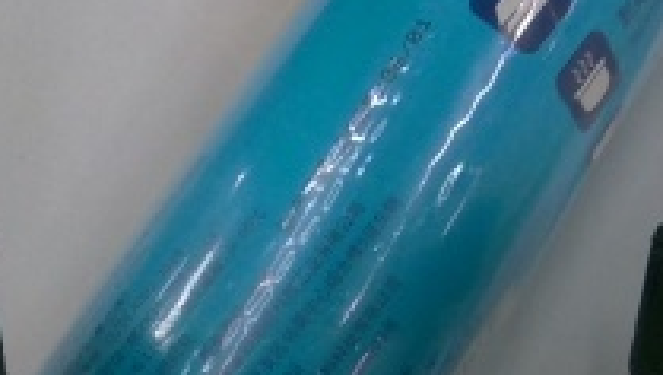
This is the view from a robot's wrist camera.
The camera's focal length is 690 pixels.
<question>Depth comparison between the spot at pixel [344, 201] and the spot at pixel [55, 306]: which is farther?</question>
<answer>The spot at pixel [55, 306].</answer>
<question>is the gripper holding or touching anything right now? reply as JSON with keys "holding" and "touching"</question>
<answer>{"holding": null, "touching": null}</answer>
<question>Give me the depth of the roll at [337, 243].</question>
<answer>9.5 cm.</answer>
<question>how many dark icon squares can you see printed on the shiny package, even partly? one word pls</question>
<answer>Two</answer>
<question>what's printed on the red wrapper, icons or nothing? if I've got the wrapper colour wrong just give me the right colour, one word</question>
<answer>Blue</answer>
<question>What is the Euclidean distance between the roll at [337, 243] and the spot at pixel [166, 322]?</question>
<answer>2.6 cm.</answer>
